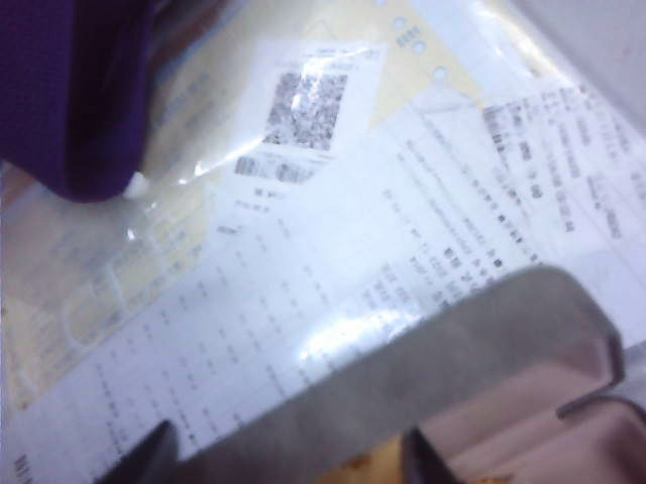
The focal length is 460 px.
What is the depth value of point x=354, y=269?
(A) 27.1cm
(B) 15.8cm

B

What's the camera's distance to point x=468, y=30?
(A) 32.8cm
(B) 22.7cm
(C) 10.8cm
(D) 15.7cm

D

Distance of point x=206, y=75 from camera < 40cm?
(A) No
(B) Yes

B

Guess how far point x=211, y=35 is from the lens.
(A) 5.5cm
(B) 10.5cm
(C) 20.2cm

C

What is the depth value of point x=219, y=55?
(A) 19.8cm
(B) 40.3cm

A

